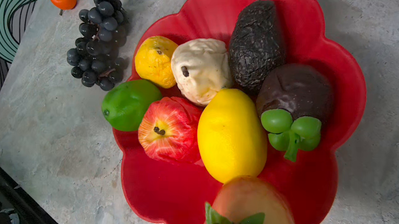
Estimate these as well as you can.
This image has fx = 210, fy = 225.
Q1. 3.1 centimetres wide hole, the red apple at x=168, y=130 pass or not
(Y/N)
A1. N

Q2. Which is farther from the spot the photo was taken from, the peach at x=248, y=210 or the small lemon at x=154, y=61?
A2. the small lemon

